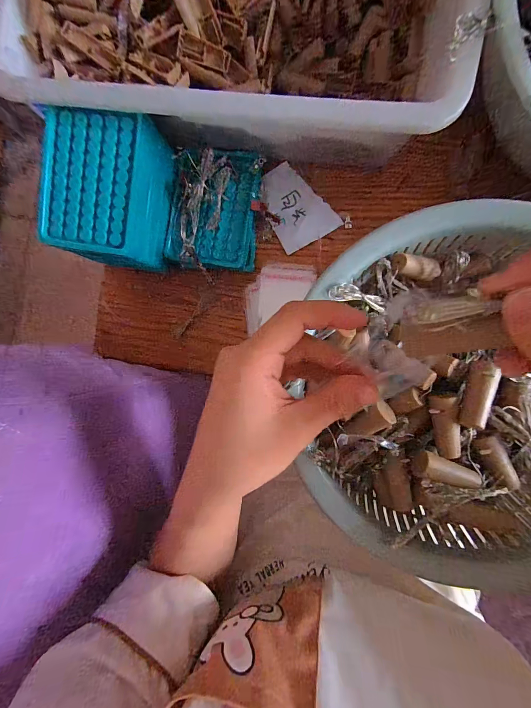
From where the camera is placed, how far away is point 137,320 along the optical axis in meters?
0.386

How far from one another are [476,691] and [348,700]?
85 millimetres

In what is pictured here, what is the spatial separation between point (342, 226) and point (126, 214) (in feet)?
0.752

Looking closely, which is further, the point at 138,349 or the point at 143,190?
the point at 138,349

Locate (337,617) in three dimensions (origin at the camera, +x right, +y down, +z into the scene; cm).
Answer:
(5.1, 18.5, 21.8)

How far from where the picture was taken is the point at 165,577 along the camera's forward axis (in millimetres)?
236

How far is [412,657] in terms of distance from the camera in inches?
8.01

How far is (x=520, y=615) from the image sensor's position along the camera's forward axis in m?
0.412

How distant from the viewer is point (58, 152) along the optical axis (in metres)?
0.291

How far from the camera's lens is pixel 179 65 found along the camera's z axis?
0.952ft

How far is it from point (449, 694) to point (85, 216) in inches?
17.83

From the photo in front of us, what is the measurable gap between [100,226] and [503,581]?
2.194 feet

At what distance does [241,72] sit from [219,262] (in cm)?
18.4

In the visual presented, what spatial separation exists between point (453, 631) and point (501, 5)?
44.7 cm

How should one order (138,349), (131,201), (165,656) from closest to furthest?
(165,656) < (131,201) < (138,349)

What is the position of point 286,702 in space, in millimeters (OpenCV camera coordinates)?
(11, 181, 161)

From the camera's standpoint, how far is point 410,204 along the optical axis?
1.192 feet

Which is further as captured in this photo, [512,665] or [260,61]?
[260,61]

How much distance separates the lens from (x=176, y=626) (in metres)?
0.209

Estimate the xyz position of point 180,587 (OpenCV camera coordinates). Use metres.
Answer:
(-0.062, 0.171, 0.226)

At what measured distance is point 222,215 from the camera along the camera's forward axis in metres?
0.352

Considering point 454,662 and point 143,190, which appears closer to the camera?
point 454,662

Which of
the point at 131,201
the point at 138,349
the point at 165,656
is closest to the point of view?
the point at 165,656
